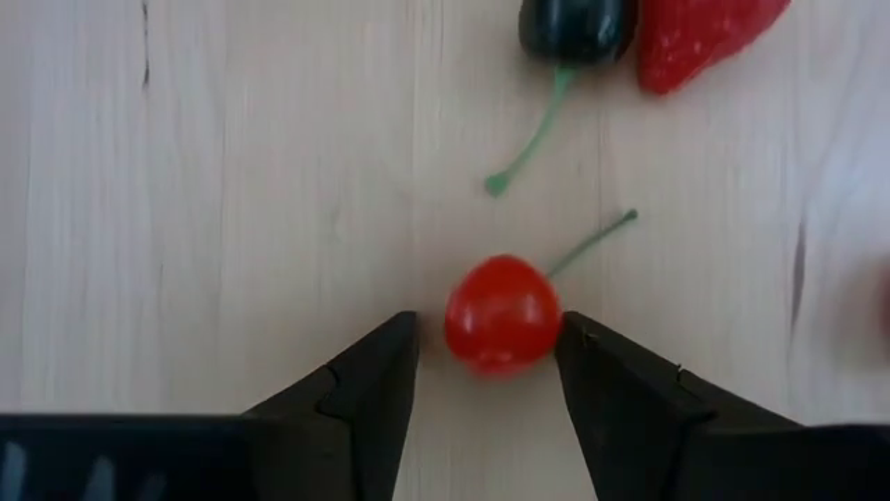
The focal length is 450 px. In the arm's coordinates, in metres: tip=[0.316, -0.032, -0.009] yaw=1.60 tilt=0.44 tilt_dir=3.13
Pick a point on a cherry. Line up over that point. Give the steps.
Cherry: at (502, 312)
Going straight down, the gripper lands at: (490, 334)
Gap right in the picture ~ 0.000 m
Gap up in the picture ~ 0.006 m
Picture right, in the arm's axes = (cos(yaw), sin(yaw)) = (cos(1.60), sin(1.60)) = (-0.029, 1.000)
Picture up, in the arm's axes = (-sin(yaw), cos(yaw)) = (-1.000, -0.029)
Move = gap right * picture right + gap up * picture up = 0.000 * (-0.029, 1.000) + 0.006 * (-1.000, -0.029) = (-0.006, 0.000) m
New position = tip + move = (0.316, -0.032) + (-0.006, 0.000) = (0.310, -0.032) m
Distance to move = sqrt((-0.006)**2 + 0.000**2) = 0.006 m
Lined up before moving (within 0.02 m)? 0.006 < 0.02, so yes
